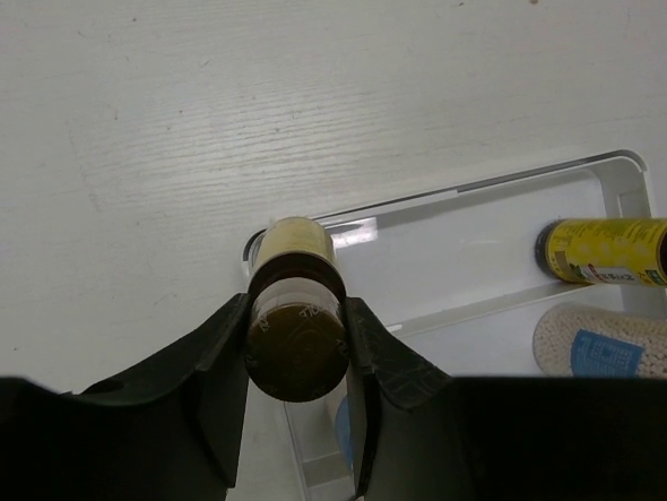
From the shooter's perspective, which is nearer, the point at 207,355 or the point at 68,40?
the point at 207,355

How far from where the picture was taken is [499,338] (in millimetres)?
324

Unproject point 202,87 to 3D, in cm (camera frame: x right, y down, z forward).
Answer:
(-8.9, -11.1, 29.9)

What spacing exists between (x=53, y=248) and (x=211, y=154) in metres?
0.123

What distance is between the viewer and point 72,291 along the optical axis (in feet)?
0.946

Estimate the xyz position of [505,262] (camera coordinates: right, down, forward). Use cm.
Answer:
(12.4, 0.9, 32.3)

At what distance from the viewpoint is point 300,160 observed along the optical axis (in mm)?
309

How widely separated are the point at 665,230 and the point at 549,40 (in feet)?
0.583

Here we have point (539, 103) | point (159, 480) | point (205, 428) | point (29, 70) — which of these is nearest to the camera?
point (159, 480)

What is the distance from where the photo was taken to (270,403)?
30.7cm

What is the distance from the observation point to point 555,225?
12.39 inches

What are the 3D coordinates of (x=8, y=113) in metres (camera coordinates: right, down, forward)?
(-0.215, -0.090, 0.282)

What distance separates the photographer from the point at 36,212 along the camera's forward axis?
285mm

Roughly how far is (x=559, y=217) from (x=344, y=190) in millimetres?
159

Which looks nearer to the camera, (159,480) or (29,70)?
(159,480)

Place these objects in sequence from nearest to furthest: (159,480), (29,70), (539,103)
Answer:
(159,480)
(29,70)
(539,103)

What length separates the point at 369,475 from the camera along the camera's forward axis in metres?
0.083

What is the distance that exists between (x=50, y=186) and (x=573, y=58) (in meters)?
0.383

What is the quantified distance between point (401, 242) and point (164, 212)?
0.539 feet

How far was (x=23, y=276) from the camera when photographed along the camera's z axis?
28.4cm

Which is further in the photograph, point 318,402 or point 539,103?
point 539,103

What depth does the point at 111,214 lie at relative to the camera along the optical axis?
0.957 feet

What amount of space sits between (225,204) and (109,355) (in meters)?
0.130
